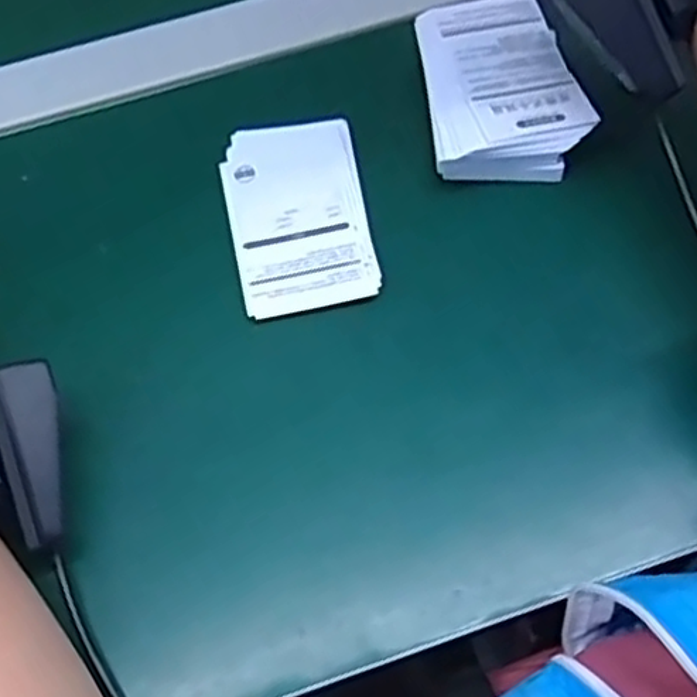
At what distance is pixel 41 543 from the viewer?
30.2cm

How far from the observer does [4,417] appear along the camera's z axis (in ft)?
1.001

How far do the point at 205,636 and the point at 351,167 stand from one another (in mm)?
224

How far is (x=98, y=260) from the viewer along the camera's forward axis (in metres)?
0.392

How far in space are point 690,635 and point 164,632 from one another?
19.0cm

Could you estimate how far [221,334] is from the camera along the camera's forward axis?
14.70 inches

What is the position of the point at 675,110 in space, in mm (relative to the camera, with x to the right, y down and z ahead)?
(137, -99, 371)

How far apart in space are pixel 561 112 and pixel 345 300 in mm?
131

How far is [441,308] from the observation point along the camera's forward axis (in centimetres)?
38.3

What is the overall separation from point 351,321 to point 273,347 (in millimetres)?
36

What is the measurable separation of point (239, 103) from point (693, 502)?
11.03 inches

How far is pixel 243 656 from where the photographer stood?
317 mm

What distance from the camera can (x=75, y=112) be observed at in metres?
0.432

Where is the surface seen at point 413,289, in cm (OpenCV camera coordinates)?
(2.9, -2.6, 38.3)

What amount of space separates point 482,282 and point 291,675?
7.47 inches

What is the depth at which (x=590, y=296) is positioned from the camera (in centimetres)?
37.9

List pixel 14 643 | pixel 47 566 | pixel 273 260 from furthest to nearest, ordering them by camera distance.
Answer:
pixel 273 260
pixel 47 566
pixel 14 643

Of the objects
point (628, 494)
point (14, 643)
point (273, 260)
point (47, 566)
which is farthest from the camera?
point (273, 260)

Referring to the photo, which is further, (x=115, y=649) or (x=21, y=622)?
(x=115, y=649)

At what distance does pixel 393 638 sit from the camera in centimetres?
31.8

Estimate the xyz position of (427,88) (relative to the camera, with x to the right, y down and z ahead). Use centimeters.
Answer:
(3.7, -12.2, 41.4)

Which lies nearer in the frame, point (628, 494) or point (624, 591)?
point (624, 591)
